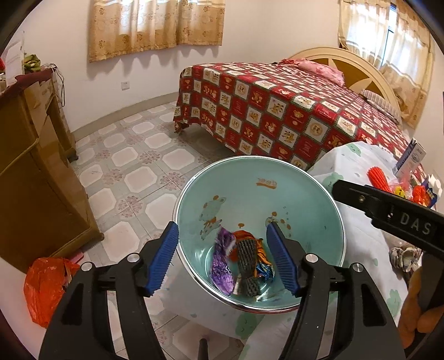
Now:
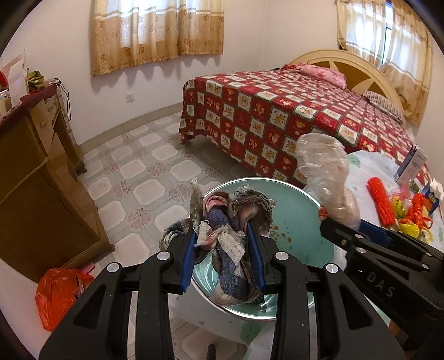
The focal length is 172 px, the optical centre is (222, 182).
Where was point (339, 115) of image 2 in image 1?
[338, 108]
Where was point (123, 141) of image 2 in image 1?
[116, 128]
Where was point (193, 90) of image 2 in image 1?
[189, 78]
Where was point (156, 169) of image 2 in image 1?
[148, 157]
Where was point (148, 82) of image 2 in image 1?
[144, 70]
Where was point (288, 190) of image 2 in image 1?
[288, 171]
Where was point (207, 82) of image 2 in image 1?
[205, 69]
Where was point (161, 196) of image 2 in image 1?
[153, 184]
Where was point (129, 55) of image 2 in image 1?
[126, 42]
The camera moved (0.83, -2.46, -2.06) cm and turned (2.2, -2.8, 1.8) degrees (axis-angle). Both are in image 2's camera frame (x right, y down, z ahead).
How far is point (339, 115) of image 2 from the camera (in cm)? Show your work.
Same point in image 1: (338, 108)
Lens distortion: too large to triangulate
Depth by eye ≈ 56.7 cm
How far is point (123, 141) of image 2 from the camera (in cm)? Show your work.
Same point in image 1: (116, 128)
Lens distortion: too large to triangulate
Depth by eye ≈ 143.8 cm
